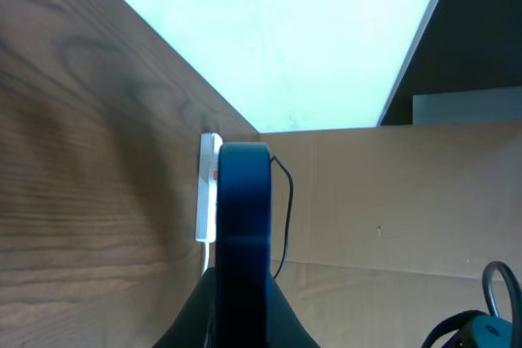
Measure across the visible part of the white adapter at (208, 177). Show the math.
Physical size: about 20.2 cm
Edge pixels: (205, 242), (211, 134)
Size in pixels = sqrt((211 - 205)^2 + (242 - 134)^2) = 108 px
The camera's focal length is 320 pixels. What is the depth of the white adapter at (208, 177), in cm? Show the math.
Depth = focal length * physical size / size in pixels = 320 * 20.2 / 108 = 59.9 cm
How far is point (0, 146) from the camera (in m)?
0.242
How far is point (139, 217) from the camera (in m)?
0.417
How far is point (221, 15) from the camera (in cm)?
41.5
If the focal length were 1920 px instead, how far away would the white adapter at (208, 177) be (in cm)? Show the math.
Depth = focal length * physical size / size in pixels = 1920 * 20.2 / 108 = 359.1 cm
